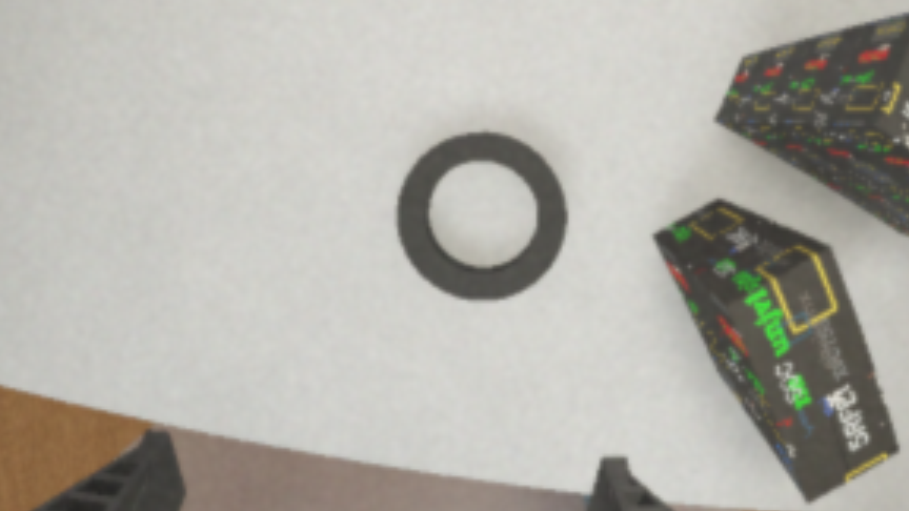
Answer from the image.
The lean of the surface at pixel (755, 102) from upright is 0 deg.
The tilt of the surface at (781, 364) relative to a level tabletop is 0 deg.
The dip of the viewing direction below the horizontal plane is 78 deg.
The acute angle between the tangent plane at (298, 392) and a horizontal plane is 0 deg.
